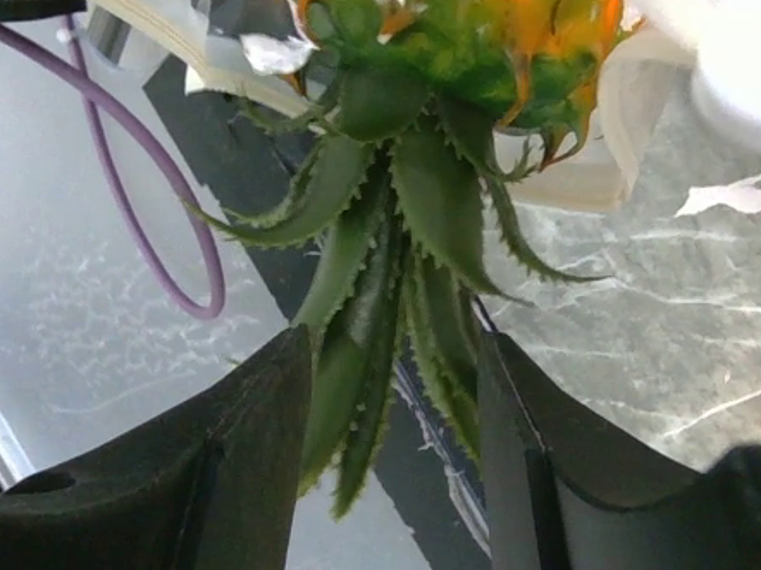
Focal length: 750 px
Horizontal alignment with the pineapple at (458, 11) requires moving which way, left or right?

right

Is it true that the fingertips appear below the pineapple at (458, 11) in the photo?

yes

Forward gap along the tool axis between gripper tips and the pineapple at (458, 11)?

3.9 centimeters

